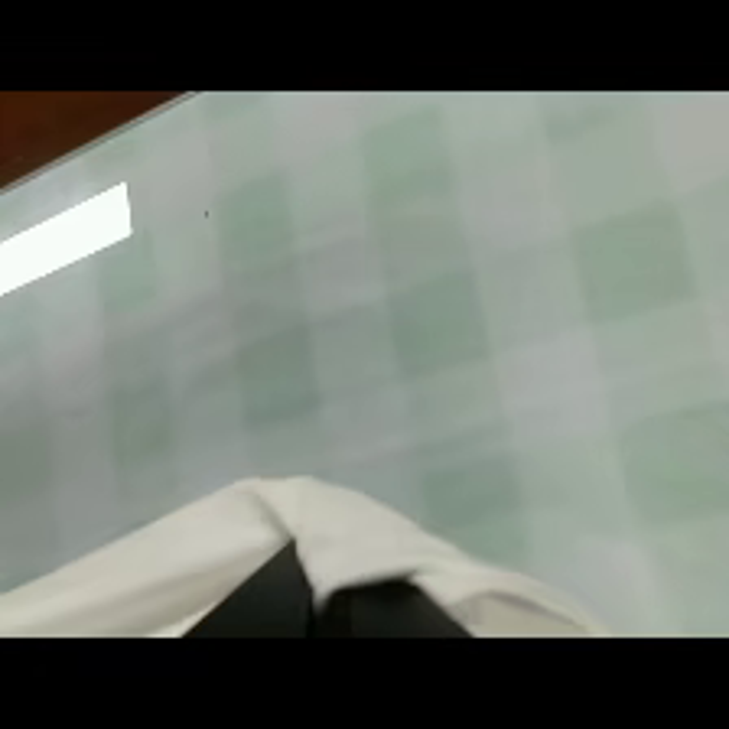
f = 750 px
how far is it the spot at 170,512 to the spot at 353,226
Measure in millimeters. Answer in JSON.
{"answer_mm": 160}

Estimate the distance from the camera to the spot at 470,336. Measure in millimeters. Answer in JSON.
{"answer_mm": 309}

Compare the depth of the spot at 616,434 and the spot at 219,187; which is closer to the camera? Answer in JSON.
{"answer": "spot at 616,434"}

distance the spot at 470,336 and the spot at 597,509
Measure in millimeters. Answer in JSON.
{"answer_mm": 84}

